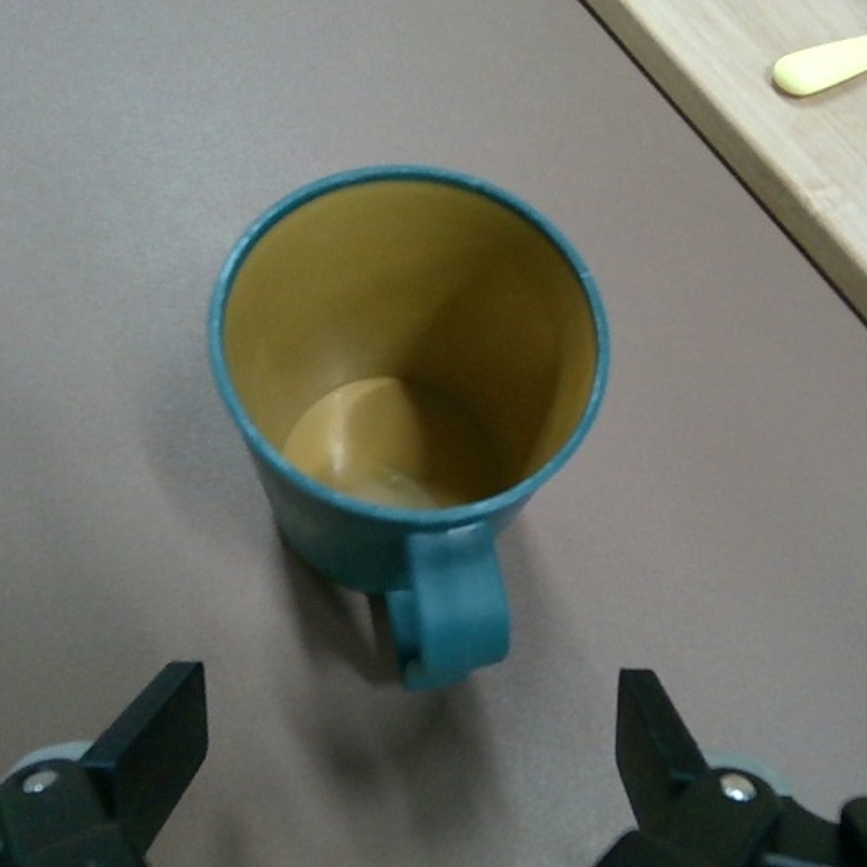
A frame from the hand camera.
Determine whether the cup is within 250 millimeters of the end-effector fingertips. Write 1 for yes and 0 for no.

1

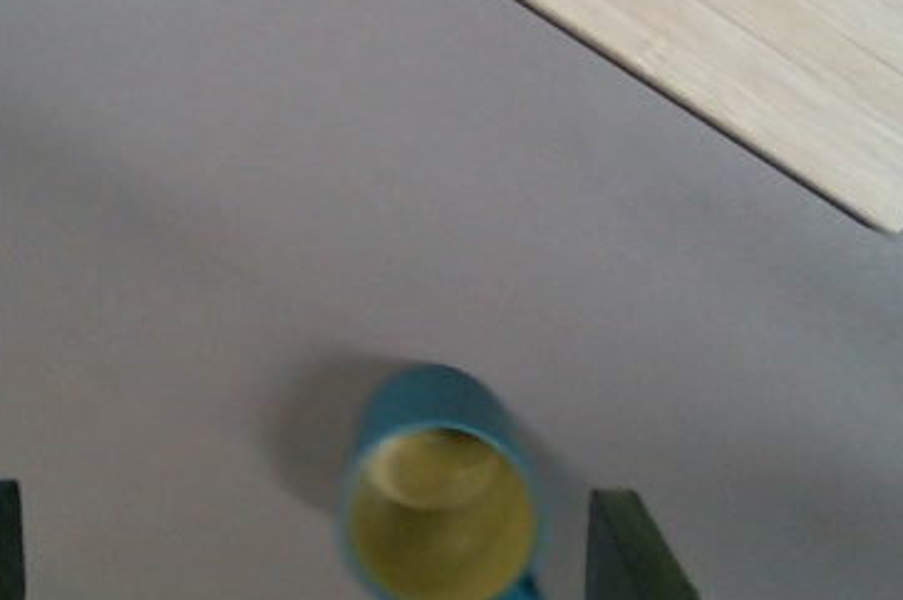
Determine whether the cup is within 800 millimeters of the end-effector fingertips. Write 1 for yes and 0 for no.

1

